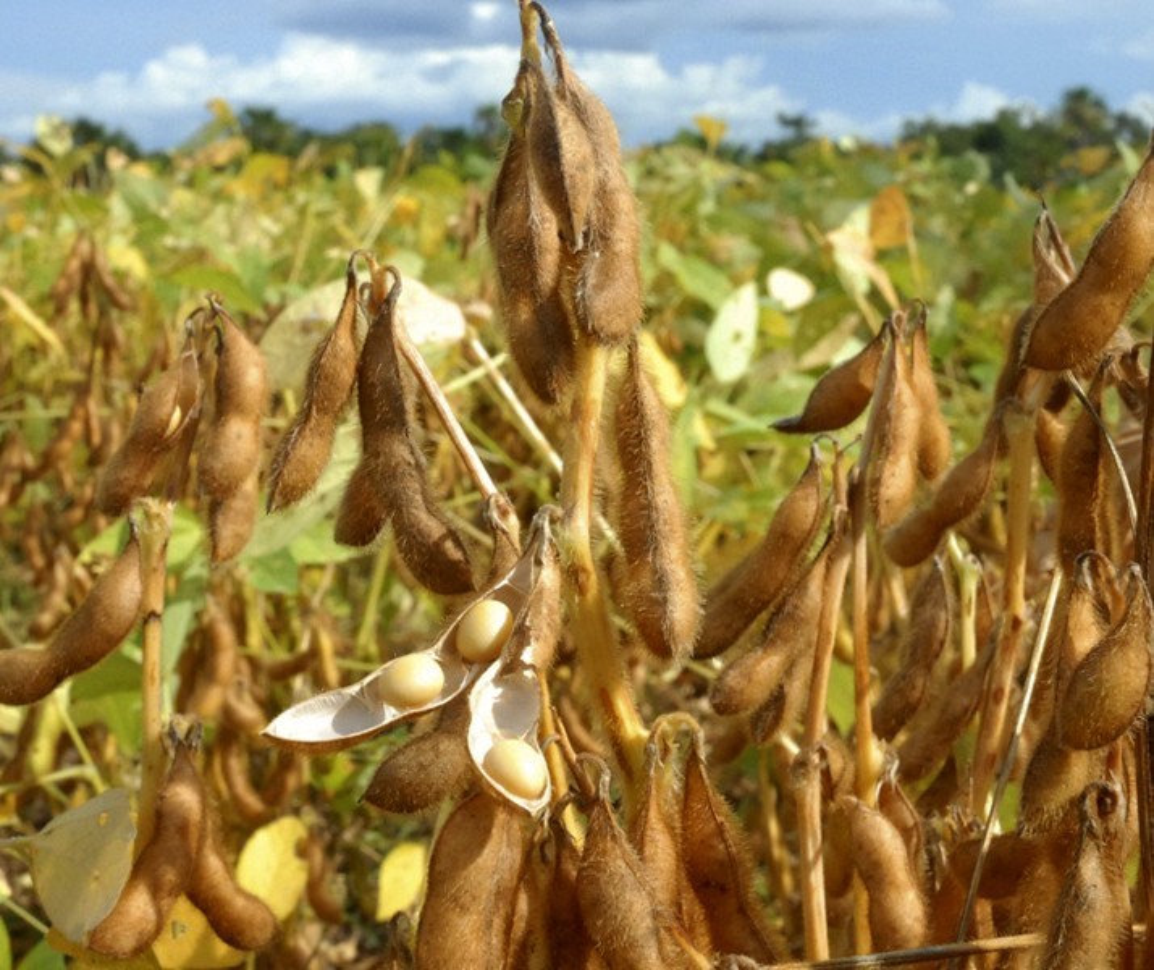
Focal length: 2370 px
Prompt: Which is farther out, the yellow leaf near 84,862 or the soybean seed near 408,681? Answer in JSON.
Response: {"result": "yellow leaf"}

